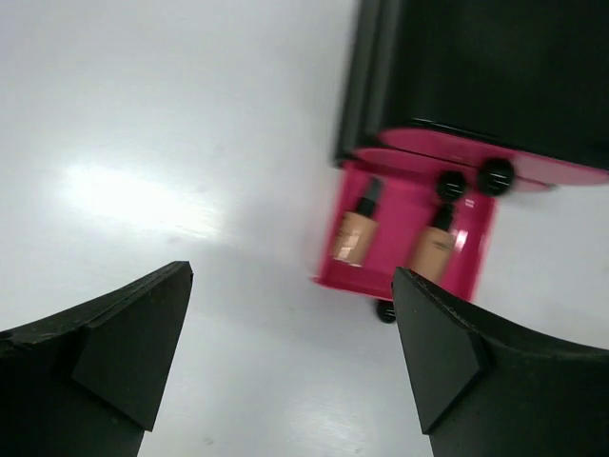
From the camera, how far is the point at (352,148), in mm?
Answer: Approximately 329 millimetres
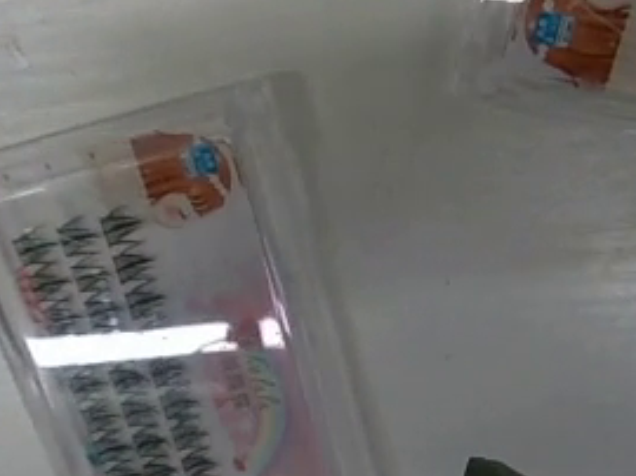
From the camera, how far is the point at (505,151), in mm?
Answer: Approximately 176 millimetres
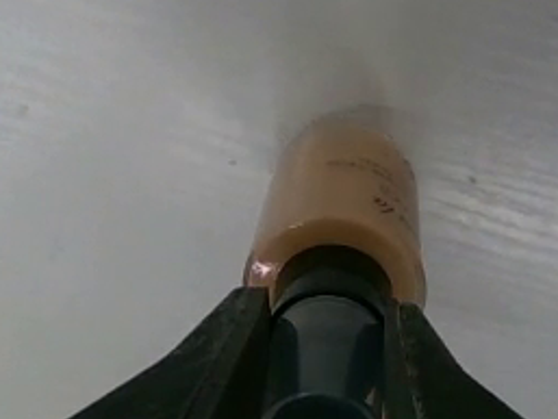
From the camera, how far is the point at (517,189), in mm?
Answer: Approximately 231 millimetres
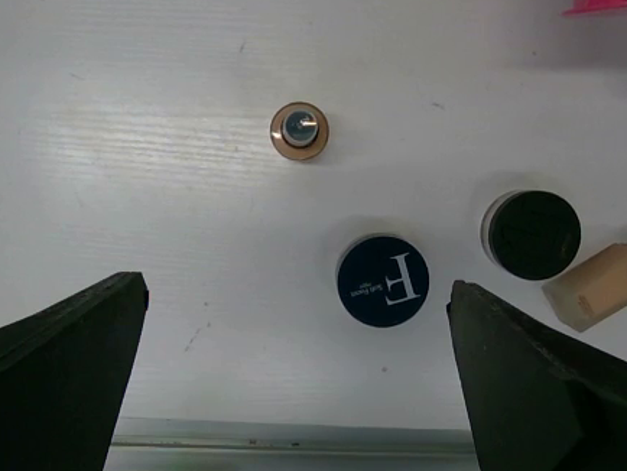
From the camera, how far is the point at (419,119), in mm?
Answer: Approximately 399 millimetres
